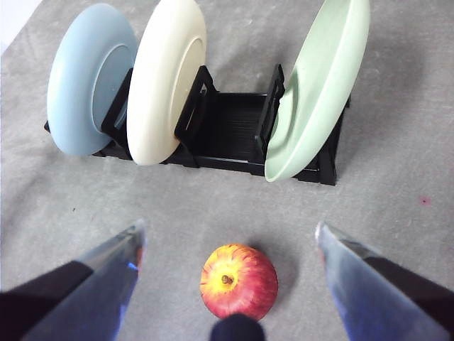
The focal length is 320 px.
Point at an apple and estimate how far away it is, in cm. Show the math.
Location: (240, 281)
Edges: (200, 279), (278, 283)
Apparent span = sqrt((278 - 200)^2 + (283 - 279)^2) = 78 px
True span: about 7.2 cm
Distance = focal length * true span / apparent span = 320 * 7.2 / 78 = 29.5 cm
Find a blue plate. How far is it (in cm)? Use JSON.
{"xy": [84, 78], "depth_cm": 35.3}
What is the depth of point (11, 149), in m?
0.587
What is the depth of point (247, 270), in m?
0.279
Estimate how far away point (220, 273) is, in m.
0.290
